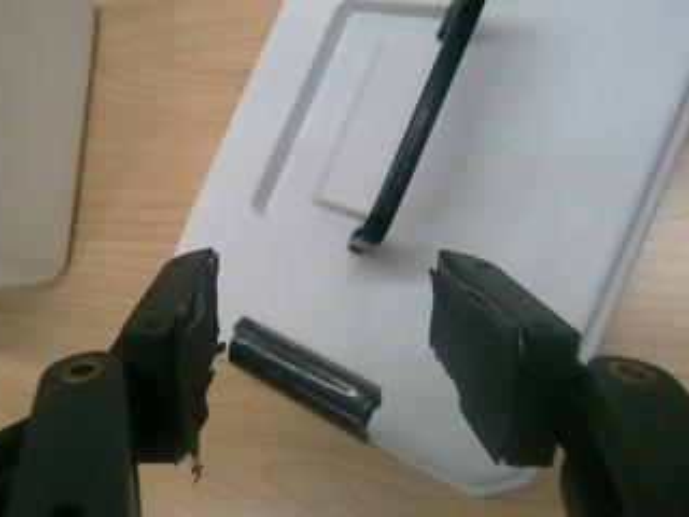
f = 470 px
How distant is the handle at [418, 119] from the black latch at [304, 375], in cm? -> about 11 centimetres
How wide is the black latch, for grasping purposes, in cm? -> about 2 centimetres
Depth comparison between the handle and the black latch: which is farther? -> the black latch
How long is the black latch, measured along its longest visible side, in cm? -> about 7 centimetres
